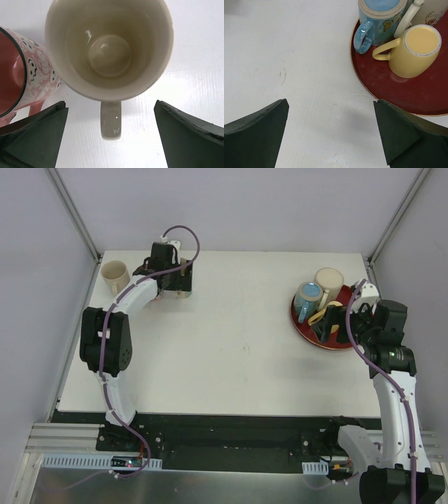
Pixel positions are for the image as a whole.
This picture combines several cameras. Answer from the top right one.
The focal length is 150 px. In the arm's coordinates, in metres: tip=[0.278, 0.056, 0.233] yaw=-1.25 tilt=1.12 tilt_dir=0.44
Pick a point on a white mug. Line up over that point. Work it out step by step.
White mug: pixel (431, 6)
Going straight down, the gripper lands at: (352, 109)
Gap right in the image ≈ 0.157 m
Gap up in the image ≈ 0.173 m
Image right, in the arm's axes = (cos(yaw), sin(yaw)) = (cos(-1.25), sin(-1.25)) = (0.315, -0.949)
Image up, in the arm's axes = (-sin(yaw), cos(yaw)) = (0.949, 0.315)
Move = gap right × image right + gap up × image up = 0.157 × (0.315, -0.949) + 0.173 × (0.949, 0.315) = (0.214, -0.094) m
Target = tip + move = (0.278, 0.056) + (0.214, -0.094) = (0.492, -0.038) m
Distance to move = √(0.214² + (-0.094)²) = 0.234 m
Already lined up (within 0.02 m)? 0.234 ≥ 0.02, so no
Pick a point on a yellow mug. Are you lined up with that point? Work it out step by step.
Yellow mug: pixel (417, 49)
Going straight down, the gripper lands at: (352, 109)
Gap right in the image ≈ 0.119 m
Gap up in the image ≈ 0.089 m
Image right, in the arm's axes = (cos(yaw), sin(yaw)) = (cos(-1.25), sin(-1.25)) = (0.315, -0.949)
Image up, in the arm's axes = (-sin(yaw), cos(yaw)) = (0.949, 0.315)
Move = gap right × image right + gap up × image up = 0.119 × (0.315, -0.949) + 0.089 × (0.949, 0.315) = (0.122, -0.085) m
Target = tip + move = (0.278, 0.056) + (0.122, -0.085) = (0.400, -0.029) m
Distance to move = √(0.122² + (-0.085)²) = 0.149 m
Lined up (within 0.02 m)? 0.149 ≥ 0.02, so no
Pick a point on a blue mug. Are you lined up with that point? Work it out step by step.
Blue mug: pixel (378, 17)
Going straight down, the gripper lands at: (352, 109)
Gap right in the image ≈ 0.064 m
Gap up in the image ≈ 0.151 m
Image right, in the arm's axes = (cos(yaw), sin(yaw)) = (cos(-1.25), sin(-1.25)) = (0.315, -0.949)
Image up, in the arm's axes = (-sin(yaw), cos(yaw)) = (0.949, 0.315)
Move = gap right × image right + gap up × image up = 0.064 × (0.315, -0.949) + 0.151 × (0.949, 0.315) = (0.163, -0.013) m
Target = tip + move = (0.278, 0.056) + (0.163, -0.013) = (0.441, 0.043) m
Distance to move = √(0.163² + (-0.013)²) = 0.164 m
Lined up (within 0.02 m)? 0.164 ≥ 0.02, so no
